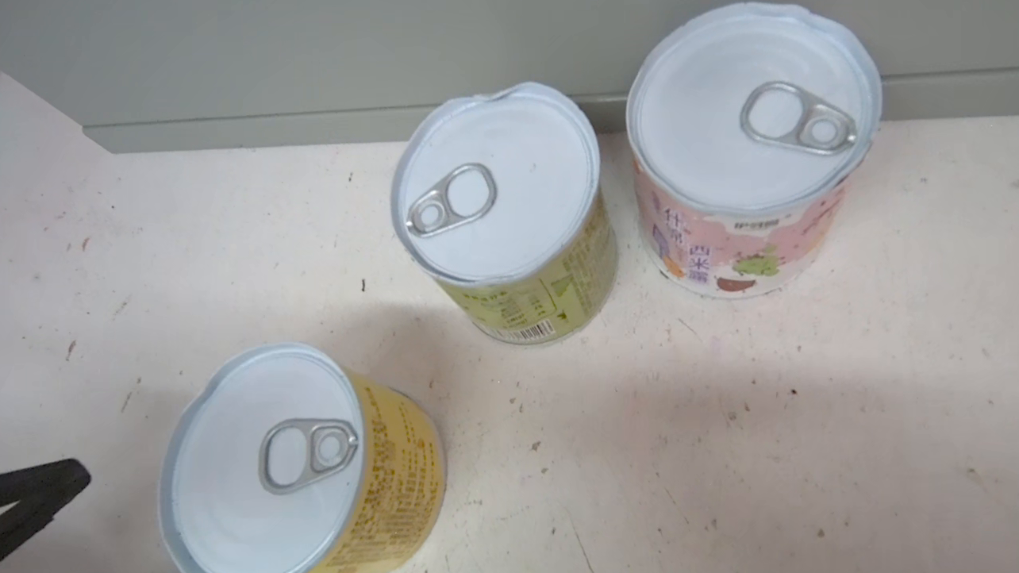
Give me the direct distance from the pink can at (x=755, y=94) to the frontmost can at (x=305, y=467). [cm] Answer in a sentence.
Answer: I'd say 17.9 cm.
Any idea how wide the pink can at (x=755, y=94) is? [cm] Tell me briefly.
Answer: Best guess: 7.3 cm.
